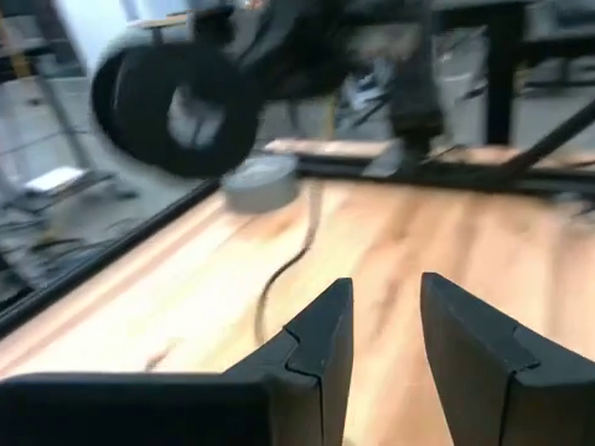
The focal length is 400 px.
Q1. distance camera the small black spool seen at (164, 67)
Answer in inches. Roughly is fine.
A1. About 6 inches from the camera.

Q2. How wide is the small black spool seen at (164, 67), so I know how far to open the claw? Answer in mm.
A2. Approximately 61 millimetres.

